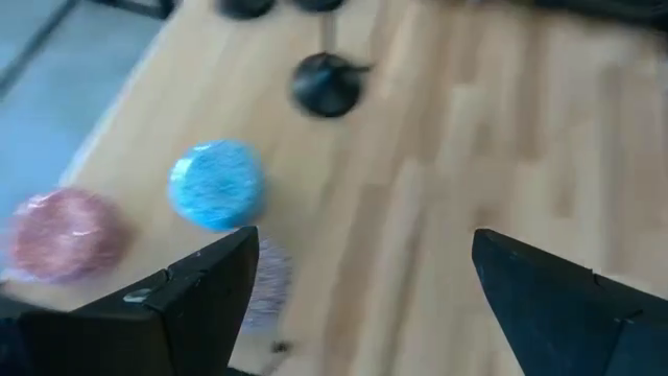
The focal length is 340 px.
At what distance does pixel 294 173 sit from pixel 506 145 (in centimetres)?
32.3

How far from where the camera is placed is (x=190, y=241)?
0.818ft

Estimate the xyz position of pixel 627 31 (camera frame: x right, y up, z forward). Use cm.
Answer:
(47.0, 25.7, 54.1)

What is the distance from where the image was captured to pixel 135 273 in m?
0.24

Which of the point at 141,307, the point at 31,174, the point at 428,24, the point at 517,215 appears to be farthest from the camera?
the point at 31,174

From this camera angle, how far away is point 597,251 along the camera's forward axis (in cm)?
39.9

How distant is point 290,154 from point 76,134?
1528 millimetres

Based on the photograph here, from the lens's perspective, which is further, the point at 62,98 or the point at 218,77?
the point at 62,98

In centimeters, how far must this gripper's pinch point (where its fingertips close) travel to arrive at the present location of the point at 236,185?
14.1

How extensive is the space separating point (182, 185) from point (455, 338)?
286 mm

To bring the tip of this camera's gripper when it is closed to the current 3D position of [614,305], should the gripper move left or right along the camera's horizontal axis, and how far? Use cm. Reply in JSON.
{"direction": "right", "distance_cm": 4.1}

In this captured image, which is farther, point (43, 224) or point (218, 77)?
point (218, 77)

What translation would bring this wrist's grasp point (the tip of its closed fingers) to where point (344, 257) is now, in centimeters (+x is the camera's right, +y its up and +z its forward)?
(-0.1, -5.5, 26.7)

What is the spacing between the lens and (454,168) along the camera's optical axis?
428 millimetres

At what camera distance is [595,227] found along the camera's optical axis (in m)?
0.41

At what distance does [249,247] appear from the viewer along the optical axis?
3.81 inches

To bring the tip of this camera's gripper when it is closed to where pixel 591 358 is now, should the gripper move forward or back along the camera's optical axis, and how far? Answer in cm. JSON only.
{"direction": "back", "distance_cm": 4.5}

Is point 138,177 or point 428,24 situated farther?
point 428,24

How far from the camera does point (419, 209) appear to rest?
0.40 meters

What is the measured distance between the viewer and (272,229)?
25.4 centimetres

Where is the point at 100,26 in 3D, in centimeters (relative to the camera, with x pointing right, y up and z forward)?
(-115.3, 80.3, 163.4)

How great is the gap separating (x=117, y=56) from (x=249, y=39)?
161.6 centimetres

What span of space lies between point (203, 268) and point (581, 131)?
548 mm

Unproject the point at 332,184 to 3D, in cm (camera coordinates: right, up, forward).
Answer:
(-0.3, 0.5, 27.0)

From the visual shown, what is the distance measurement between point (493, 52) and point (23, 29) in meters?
2.13

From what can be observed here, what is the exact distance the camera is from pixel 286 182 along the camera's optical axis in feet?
0.89

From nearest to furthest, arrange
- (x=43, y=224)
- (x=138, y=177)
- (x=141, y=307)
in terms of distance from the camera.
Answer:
(x=141, y=307) → (x=43, y=224) → (x=138, y=177)
